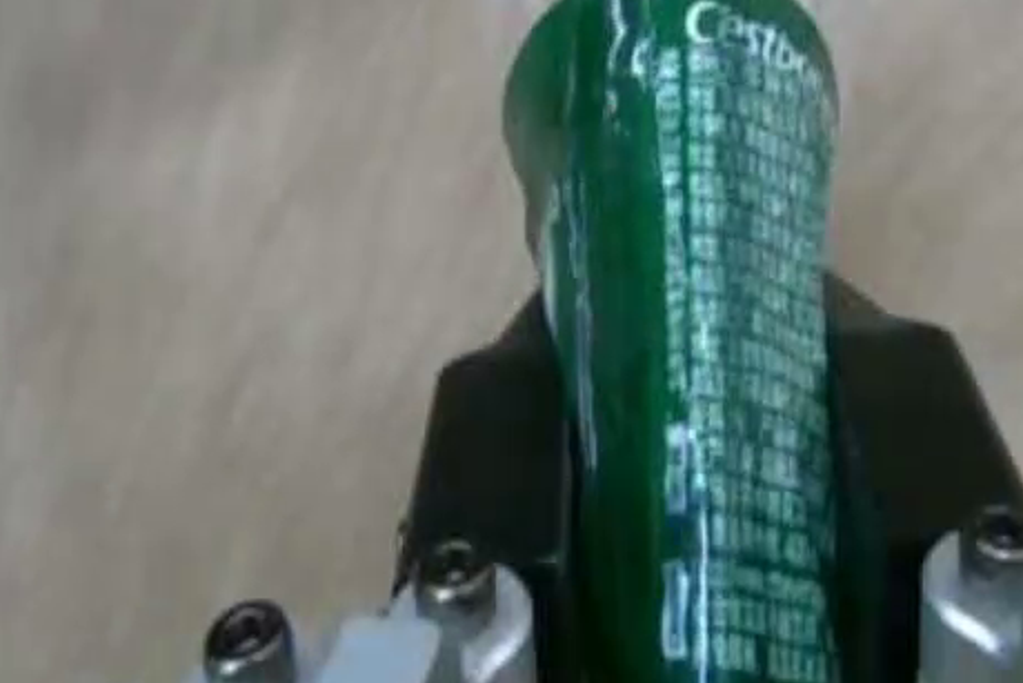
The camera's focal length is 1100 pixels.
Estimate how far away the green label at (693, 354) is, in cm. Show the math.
Real span ~ 2.6 cm
Endpoints: (560, 356), (823, 354)
Span in the image = sqrt((823 - 560)**2 + (356 - 354)**2) = 263 px
Depth = focal length * real span / span in the image = 1100 * 2.6 / 263 = 10.9 cm
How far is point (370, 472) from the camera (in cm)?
23.2
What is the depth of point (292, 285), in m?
0.252
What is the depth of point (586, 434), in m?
0.107
